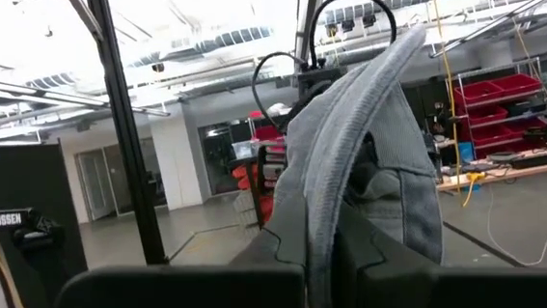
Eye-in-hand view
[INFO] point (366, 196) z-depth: 0.11 meters
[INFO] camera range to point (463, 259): 2.61 meters
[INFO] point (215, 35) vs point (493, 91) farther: point (493, 91)
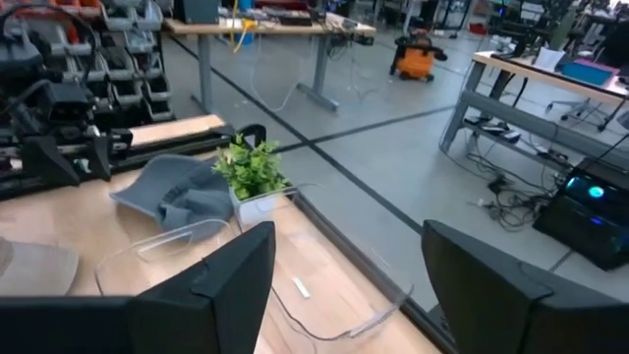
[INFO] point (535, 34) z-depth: 2.30 meters
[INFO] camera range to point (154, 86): 2.17 meters
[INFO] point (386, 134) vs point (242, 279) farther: point (386, 134)
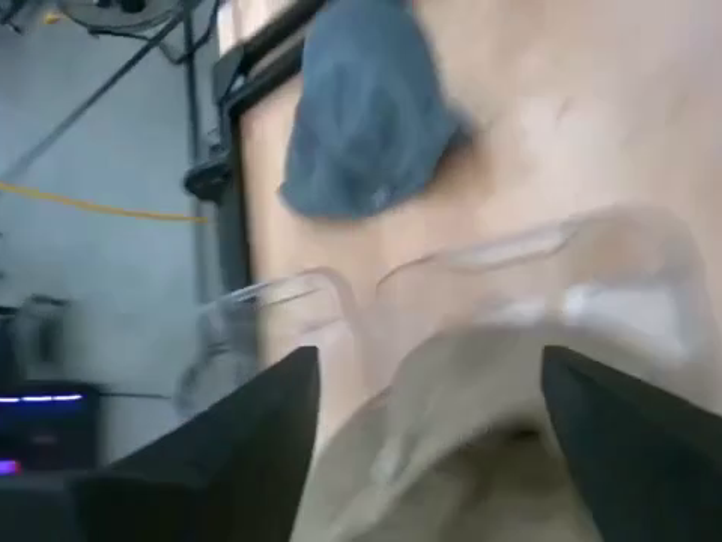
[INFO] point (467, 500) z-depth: 0.22 meters
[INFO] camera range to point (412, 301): 0.41 meters
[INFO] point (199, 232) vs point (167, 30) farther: point (167, 30)
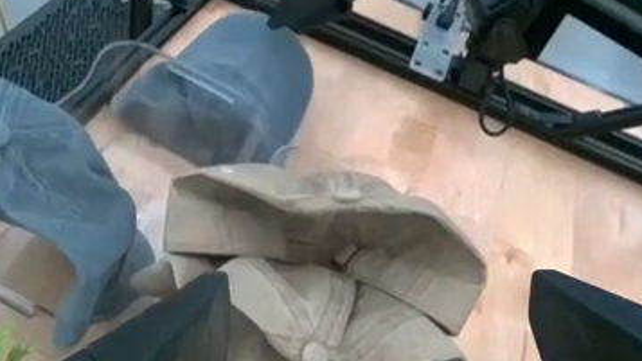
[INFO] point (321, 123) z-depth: 0.69 meters
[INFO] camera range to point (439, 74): 0.78 meters
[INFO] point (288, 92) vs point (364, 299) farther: point (288, 92)
